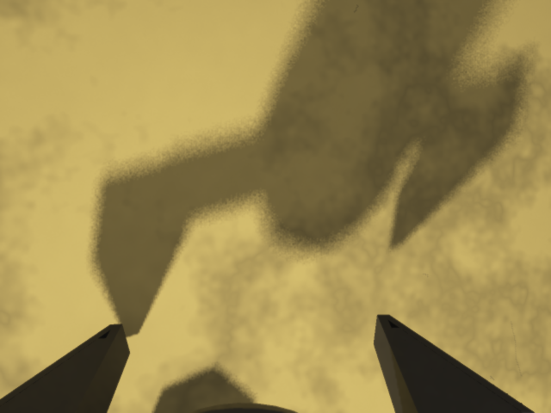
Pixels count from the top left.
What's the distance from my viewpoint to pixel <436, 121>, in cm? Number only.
17.9
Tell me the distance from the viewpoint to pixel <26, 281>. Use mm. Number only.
145
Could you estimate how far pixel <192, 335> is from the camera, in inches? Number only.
6.2
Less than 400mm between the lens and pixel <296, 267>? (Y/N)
Y
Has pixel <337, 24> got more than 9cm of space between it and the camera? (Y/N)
Y
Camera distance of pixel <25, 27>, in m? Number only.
0.146
